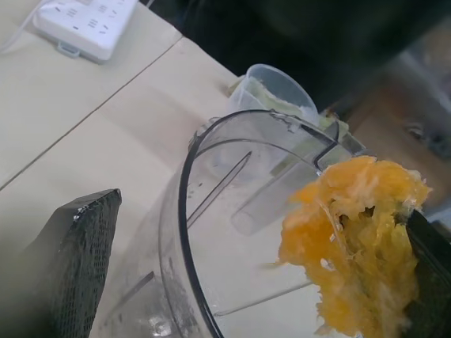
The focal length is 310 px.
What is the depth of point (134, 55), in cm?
40.6
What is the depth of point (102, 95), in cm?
34.0
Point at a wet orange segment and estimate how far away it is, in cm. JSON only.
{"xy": [358, 253], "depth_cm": 8.8}
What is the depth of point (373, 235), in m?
0.09
